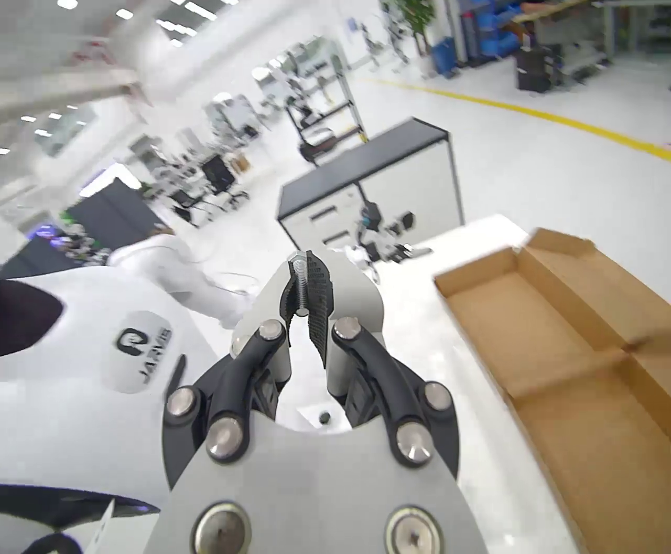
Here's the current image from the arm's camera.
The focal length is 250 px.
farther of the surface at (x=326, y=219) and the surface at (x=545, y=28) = surface at (x=545, y=28)
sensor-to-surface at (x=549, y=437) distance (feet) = 1.3
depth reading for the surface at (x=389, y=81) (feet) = 16.8
